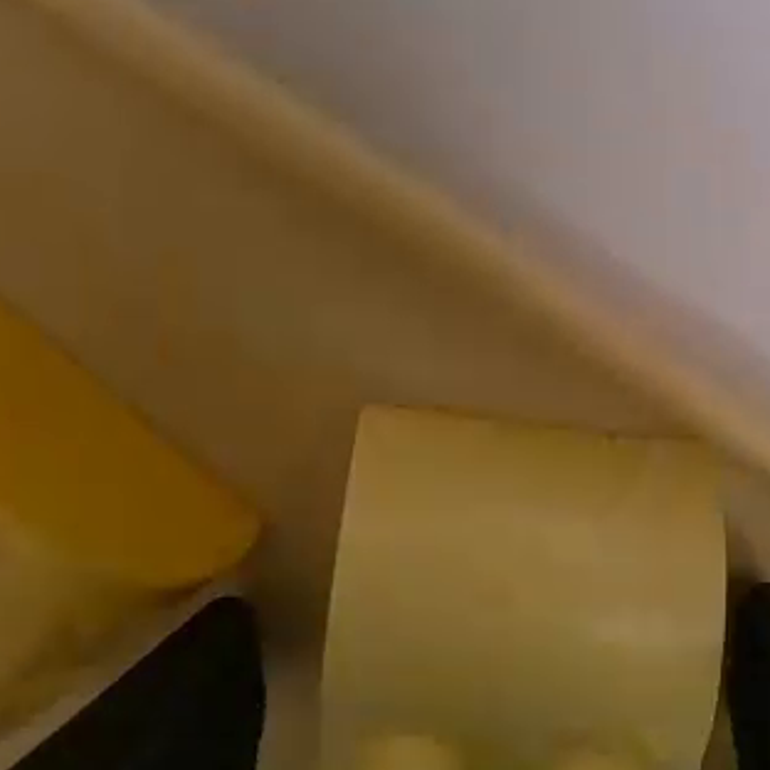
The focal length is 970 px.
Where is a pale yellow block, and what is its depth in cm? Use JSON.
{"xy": [526, 568], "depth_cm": 7.4}
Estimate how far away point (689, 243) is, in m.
0.09
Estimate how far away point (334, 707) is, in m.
0.08
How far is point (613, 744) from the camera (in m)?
0.07
